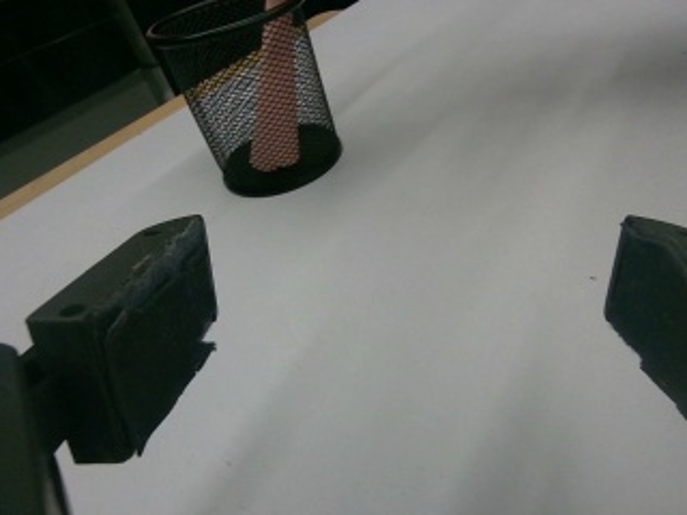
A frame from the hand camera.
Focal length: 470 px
Is point (351, 481) less than 20 cm away from where the picture was taken?

Yes

Compute the depth of point (679, 348) in camera coordinates.

About 7.2 cm.

Give an estimate of the distance between point (226, 228) and point (351, 481).

I'd say 17.7 cm.

how far away is point (531, 189) from the camera in this shot

Roughly 24.0 cm.

I need to know: is point (226, 228) nearer the camera than point (404, 239) is?

No

Tell me the distance from the viewpoint to point (625, 110).

Looks like 27.6 cm.

what depth is point (679, 93) at

27.7 cm, roughly.

